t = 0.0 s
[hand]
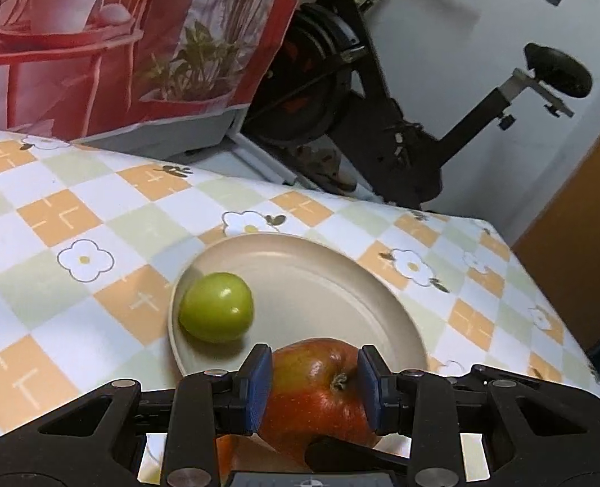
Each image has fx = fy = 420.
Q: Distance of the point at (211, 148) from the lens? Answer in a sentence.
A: The depth of the point at (211, 148) is 135.8 centimeters.
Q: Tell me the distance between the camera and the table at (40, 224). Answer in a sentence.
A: From where the picture was taken, the table at (40, 224) is about 28.5 centimeters away.
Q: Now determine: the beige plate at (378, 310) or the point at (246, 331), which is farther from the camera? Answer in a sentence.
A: Of the beige plate at (378, 310) and the point at (246, 331), the one farther from the camera is the beige plate at (378, 310).
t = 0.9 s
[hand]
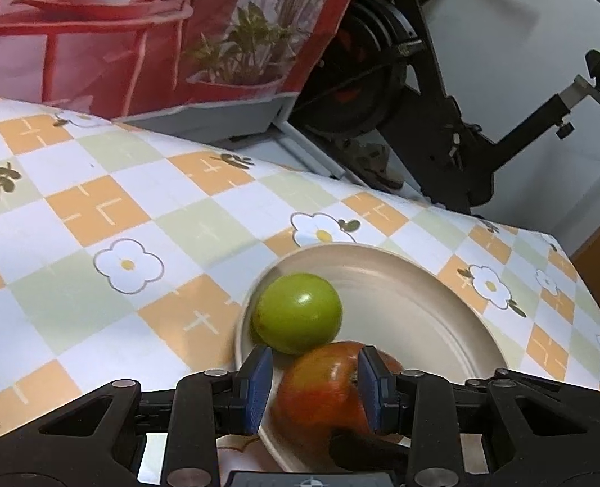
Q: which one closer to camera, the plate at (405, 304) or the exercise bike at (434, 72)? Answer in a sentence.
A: Between the plate at (405, 304) and the exercise bike at (434, 72), the one more in the foreground is the plate.
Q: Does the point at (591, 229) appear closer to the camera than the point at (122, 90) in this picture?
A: no
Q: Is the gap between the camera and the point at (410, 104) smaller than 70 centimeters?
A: no
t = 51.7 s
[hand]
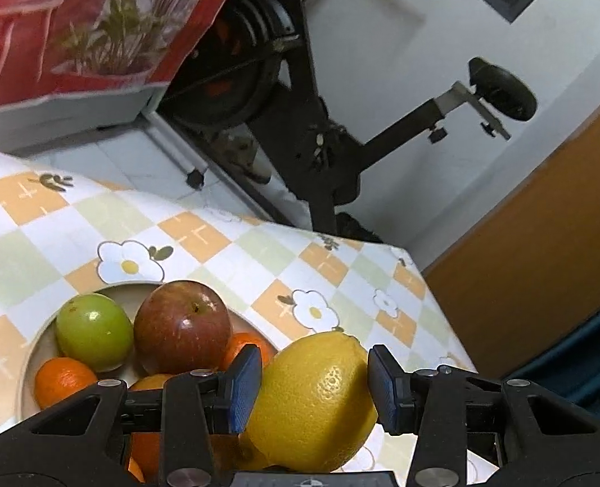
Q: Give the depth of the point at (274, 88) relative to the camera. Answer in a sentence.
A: The depth of the point at (274, 88) is 118.1 centimeters.
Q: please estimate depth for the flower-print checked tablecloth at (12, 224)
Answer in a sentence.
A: The camera is separated from the flower-print checked tablecloth at (12, 224) by 25.5 centimeters.
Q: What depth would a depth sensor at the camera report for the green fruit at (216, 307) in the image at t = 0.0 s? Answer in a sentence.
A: The green fruit at (216, 307) in the image at t = 0.0 s appears at a camera distance of 25.3 centimeters.
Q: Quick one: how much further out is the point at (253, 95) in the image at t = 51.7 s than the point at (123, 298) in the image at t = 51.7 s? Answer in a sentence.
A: How much farther the point at (253, 95) in the image at t = 51.7 s is than the point at (123, 298) in the image at t = 51.7 s from the camera: 92.9 centimeters.
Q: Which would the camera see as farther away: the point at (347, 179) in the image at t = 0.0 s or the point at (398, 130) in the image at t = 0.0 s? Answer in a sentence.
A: Between the point at (347, 179) in the image at t = 0.0 s and the point at (398, 130) in the image at t = 0.0 s, the greater distance from the camera belongs to the point at (347, 179) in the image at t = 0.0 s.
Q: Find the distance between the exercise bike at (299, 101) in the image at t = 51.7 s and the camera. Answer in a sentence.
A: The camera sees the exercise bike at (299, 101) in the image at t = 51.7 s at a depth of 114.5 centimeters.
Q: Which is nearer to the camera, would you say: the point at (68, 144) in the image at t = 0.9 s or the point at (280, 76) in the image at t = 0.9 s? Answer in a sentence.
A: Between the point at (68, 144) in the image at t = 0.9 s and the point at (280, 76) in the image at t = 0.9 s, the one more in the foreground is the point at (68, 144) in the image at t = 0.9 s.
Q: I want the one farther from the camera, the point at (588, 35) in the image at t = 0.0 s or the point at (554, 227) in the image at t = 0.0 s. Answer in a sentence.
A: Of the two, the point at (588, 35) in the image at t = 0.0 s and the point at (554, 227) in the image at t = 0.0 s, the farther is the point at (588, 35) in the image at t = 0.0 s.
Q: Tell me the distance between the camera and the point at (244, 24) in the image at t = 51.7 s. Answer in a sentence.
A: From where the picture was taken, the point at (244, 24) in the image at t = 51.7 s is about 108.8 centimeters away.
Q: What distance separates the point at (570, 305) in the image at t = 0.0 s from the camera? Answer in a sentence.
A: The point at (570, 305) in the image at t = 0.0 s has a depth from the camera of 79.1 centimeters.
